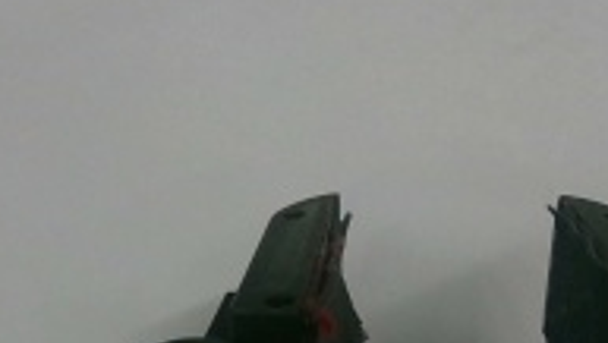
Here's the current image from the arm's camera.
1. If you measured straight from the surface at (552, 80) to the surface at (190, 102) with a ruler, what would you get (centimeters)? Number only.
9.0
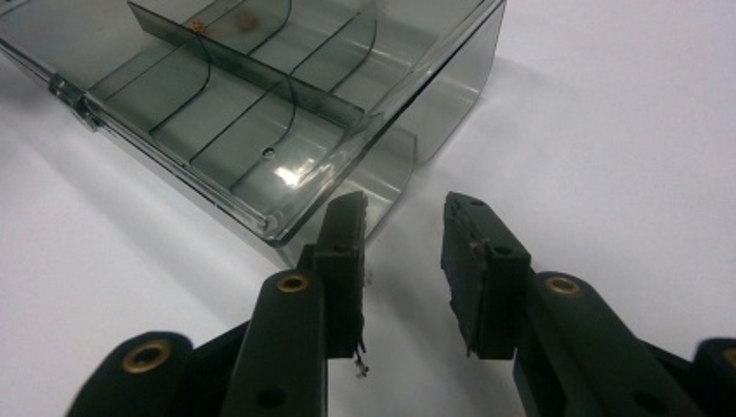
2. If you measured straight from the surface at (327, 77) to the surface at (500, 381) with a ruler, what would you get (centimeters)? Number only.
14.8
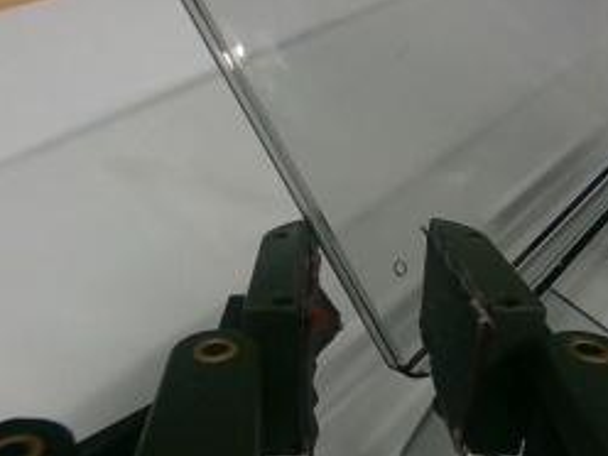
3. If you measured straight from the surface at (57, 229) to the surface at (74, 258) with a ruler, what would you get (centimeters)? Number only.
1.4
